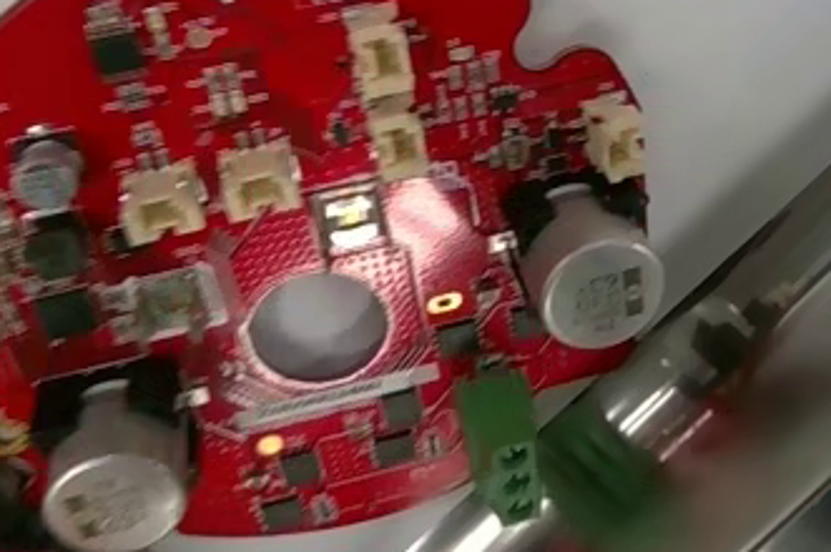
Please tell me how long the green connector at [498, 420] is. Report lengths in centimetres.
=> 2.1
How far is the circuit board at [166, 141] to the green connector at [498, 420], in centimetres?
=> 5.6
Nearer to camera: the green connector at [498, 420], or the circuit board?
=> circuit board
